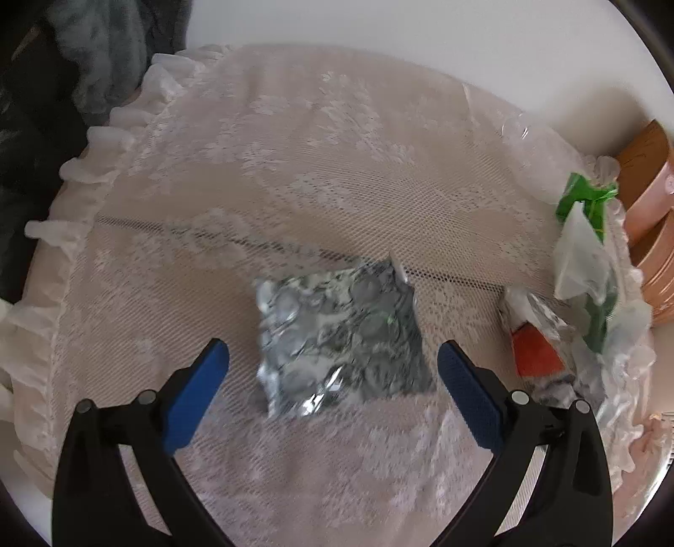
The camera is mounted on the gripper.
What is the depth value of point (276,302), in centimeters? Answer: 13.3 centimeters from the camera.
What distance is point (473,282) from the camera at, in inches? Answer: About 5.8 inches from the camera.
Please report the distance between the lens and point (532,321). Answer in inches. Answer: I'd estimate 4.5 inches.
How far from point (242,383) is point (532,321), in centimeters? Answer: Best guess: 16.3 centimeters.
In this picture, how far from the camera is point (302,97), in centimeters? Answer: It's about 18.9 centimeters away.
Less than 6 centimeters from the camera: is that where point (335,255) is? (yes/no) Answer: No
